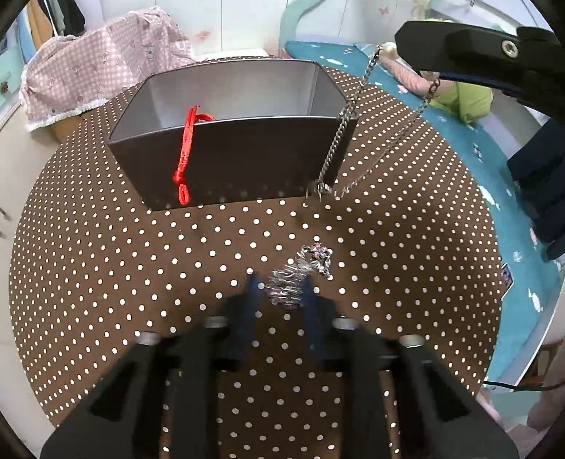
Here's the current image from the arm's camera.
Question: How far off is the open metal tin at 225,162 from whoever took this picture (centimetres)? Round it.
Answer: Roughly 12 centimetres.

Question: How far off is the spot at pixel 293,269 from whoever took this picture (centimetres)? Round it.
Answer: Roughly 13 centimetres.

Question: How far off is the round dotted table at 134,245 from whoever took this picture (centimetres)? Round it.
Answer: Roughly 13 centimetres.

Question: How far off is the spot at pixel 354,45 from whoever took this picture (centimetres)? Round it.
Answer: Roughly 116 centimetres.

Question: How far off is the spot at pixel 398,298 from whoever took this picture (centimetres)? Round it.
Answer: Roughly 13 centimetres.

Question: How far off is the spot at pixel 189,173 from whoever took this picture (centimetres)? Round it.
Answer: Roughly 12 centimetres.

